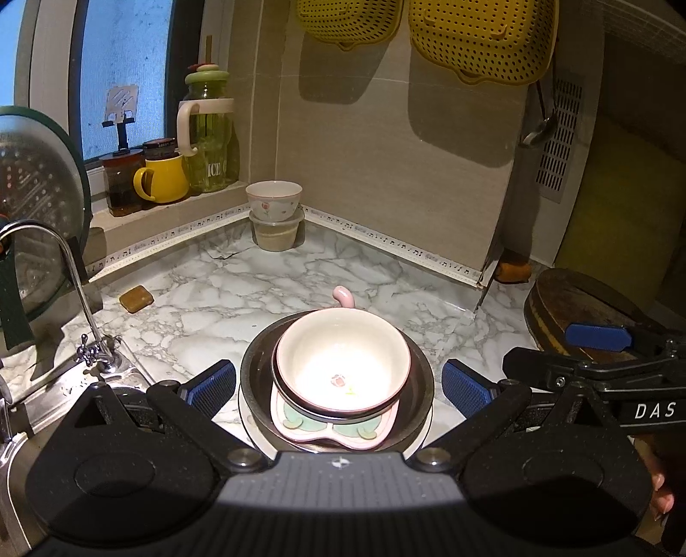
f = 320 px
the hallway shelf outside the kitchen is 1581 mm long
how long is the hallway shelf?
1581 mm
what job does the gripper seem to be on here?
stacking or unstacking dishes
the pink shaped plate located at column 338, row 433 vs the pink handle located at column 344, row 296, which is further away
The pink handle
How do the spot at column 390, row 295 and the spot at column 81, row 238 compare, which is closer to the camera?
The spot at column 81, row 238
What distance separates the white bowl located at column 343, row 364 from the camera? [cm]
~31.5cm
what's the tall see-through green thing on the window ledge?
It's a pitcher with a green lid and a pale handle.
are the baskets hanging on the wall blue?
no, they're yellow
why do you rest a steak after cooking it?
so it keeps its juices
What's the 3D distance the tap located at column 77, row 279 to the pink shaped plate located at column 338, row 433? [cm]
~33.8cm
